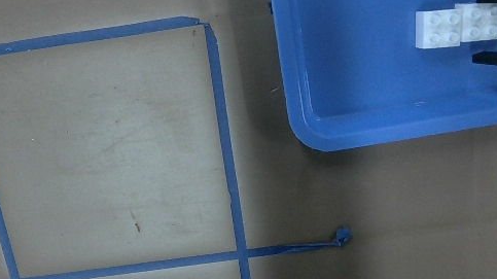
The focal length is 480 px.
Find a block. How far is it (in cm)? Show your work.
Pixel: (437, 27)
Edge pixels: (416, 28), (460, 28)
Size in the image = 460 - 416 = 44 px
Actual size: about 3.6 cm
Distance from the camera = focal length * actual size / size in the image = 480 * 3.6 / 44 = 39.3 cm
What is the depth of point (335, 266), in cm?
49.4
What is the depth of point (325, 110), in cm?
45.3
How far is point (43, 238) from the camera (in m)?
0.489
